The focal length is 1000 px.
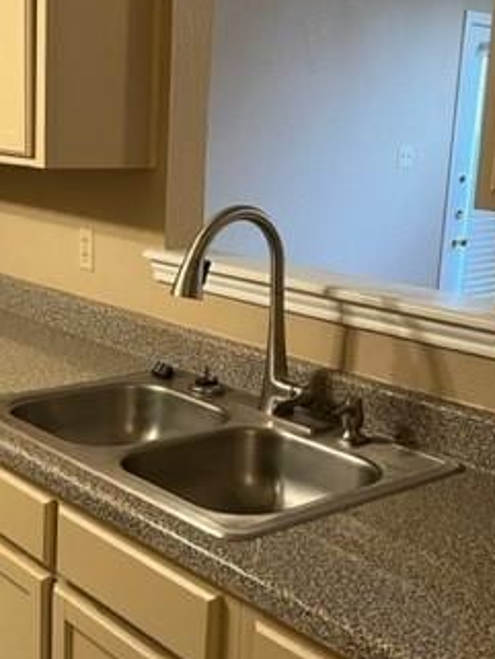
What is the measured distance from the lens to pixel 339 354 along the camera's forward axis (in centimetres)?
202

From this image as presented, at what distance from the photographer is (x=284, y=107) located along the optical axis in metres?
4.41

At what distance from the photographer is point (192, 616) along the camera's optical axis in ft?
4.60

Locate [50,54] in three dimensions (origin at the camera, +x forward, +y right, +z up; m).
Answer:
(2.15, -0.43, 0.60)

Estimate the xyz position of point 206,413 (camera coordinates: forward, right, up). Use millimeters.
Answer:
(2067, -86, -175)

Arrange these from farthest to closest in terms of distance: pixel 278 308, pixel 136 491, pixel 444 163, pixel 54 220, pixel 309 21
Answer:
pixel 444 163 > pixel 309 21 > pixel 54 220 > pixel 278 308 > pixel 136 491

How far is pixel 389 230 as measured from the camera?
506cm

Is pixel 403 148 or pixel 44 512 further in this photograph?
pixel 403 148

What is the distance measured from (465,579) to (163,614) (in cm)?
44

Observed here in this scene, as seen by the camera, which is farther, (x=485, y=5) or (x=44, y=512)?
(x=485, y=5)

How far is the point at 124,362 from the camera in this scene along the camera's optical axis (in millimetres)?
2383

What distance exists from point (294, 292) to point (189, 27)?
708 millimetres

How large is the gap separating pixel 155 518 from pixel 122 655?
255mm

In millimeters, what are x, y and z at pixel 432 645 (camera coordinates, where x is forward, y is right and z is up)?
(1148, 208, -359)

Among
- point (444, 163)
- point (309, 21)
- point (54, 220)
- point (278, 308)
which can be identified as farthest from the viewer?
point (444, 163)

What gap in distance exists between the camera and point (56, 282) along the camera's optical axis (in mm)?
2726

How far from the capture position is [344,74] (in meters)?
4.62

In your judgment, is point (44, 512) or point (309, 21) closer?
point (44, 512)

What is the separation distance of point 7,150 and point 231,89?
2.04 meters

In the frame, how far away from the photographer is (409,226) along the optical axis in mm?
5169

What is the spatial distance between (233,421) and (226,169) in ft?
7.91

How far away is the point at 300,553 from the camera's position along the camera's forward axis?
4.50 feet

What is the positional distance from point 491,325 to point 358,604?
2.22 feet
